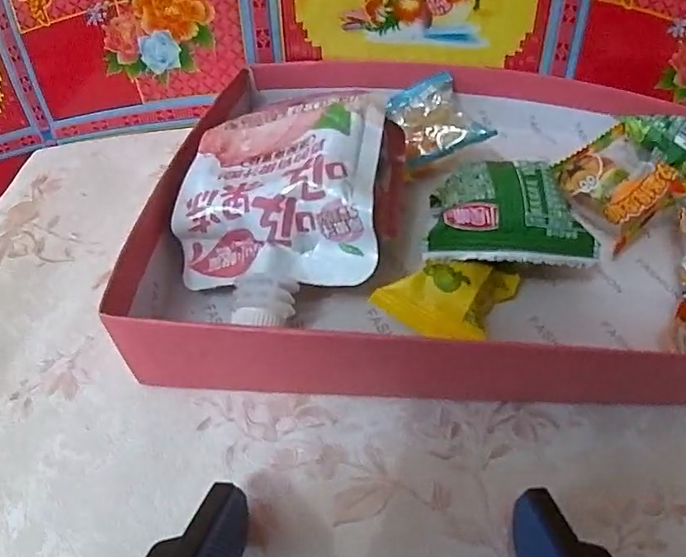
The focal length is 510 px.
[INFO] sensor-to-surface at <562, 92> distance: 9.2in
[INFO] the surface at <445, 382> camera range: 5.1in
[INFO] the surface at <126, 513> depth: 4.6in
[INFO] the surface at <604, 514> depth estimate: 4.3in
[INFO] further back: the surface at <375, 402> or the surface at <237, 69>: The surface at <237, 69>
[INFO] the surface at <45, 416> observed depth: 5.5in
